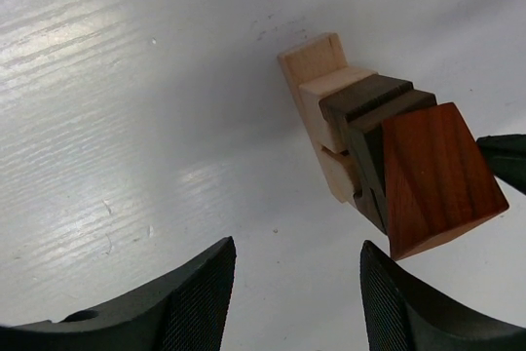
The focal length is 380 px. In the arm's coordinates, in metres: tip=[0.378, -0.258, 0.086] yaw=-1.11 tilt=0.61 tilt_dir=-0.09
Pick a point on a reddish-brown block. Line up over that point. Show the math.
Reddish-brown block: pixel (442, 191)
Where the gripper would land: (255, 183)
Offset right in the picture ≈ 0.037 m
Offset up in the picture ≈ 0.030 m (measured in the arm's xy plane; from this camera angle, the point appears below the landing spot)
Picture right, in the arm's axes = (cos(yaw), sin(yaw)) = (cos(-1.11), sin(-1.11)) = (0.445, -0.896)
Picture up, in the arm's axes = (-sin(yaw), cos(yaw)) = (0.896, 0.445)
Move = offset right × picture right + offset up × picture up = 0.037 × (0.445, -0.896) + 0.030 × (0.896, 0.445) = (0.043, -0.020) m
New position = tip + move = (0.378, -0.258) + (0.043, -0.020) = (0.421, -0.278) m
Length of the move = √(0.043² + (-0.020)²) = 0.047 m
Lined up already (within 0.02 m)? 0.047 ≥ 0.02, so no
